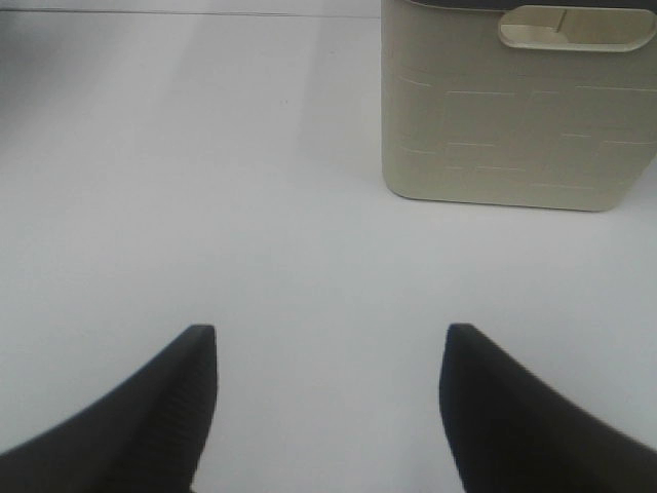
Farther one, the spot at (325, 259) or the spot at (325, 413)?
spot at (325, 259)

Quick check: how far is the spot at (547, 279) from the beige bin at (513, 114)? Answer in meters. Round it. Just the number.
0.14

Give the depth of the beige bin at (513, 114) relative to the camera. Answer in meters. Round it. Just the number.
0.38

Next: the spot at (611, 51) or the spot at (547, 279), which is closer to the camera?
spot at (611, 51)

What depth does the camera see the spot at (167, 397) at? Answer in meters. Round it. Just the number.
0.09

